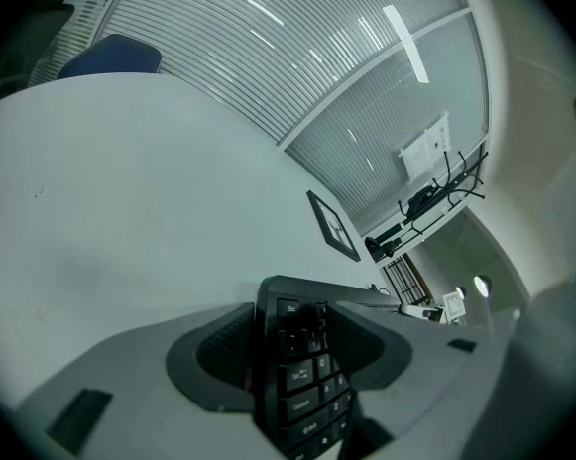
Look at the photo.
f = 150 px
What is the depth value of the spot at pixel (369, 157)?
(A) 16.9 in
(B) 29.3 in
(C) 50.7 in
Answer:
(B) 29.3 in
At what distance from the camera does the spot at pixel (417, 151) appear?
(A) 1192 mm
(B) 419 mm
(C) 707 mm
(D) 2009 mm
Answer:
(C) 707 mm
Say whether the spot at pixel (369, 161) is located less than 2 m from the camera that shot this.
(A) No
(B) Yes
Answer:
(B) Yes
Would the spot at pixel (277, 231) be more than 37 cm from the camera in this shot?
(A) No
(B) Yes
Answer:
(A) No
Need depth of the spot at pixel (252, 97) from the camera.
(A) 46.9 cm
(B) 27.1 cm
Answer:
(A) 46.9 cm
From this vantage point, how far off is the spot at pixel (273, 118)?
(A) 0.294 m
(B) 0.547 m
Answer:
(B) 0.547 m
